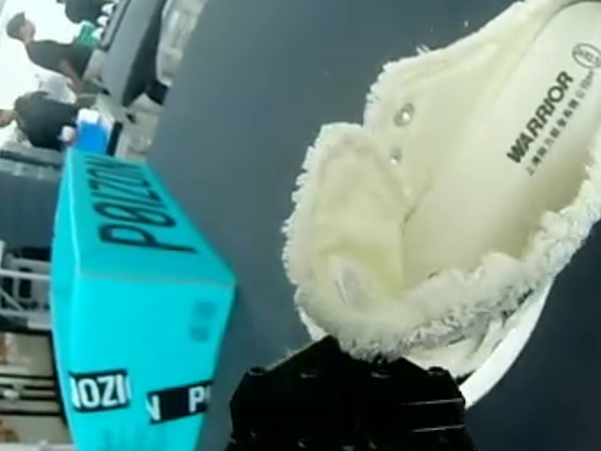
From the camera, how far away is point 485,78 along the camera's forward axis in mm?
130

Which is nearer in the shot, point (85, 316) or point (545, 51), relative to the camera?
point (545, 51)

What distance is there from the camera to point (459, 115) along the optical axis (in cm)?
13.1

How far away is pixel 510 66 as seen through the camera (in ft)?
0.45

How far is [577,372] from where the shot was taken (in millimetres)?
133

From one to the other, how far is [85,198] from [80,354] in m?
0.18

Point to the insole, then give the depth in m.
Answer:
(529, 125), 0.134 m

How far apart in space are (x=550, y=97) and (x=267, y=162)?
0.25m

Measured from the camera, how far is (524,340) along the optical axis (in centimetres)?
15.7

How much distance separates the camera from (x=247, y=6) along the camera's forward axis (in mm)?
445

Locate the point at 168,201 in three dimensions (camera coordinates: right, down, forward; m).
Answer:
(-0.180, -0.030, 0.483)

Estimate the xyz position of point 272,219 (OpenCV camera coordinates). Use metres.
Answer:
(-0.025, -0.005, 0.326)

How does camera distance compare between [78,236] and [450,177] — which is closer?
[450,177]

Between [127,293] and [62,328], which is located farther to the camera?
[62,328]

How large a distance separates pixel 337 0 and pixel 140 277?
0.30 metres

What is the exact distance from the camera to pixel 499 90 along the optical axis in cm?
13.7

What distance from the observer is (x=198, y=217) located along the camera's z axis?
43.9 cm

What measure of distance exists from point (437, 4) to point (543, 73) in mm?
121
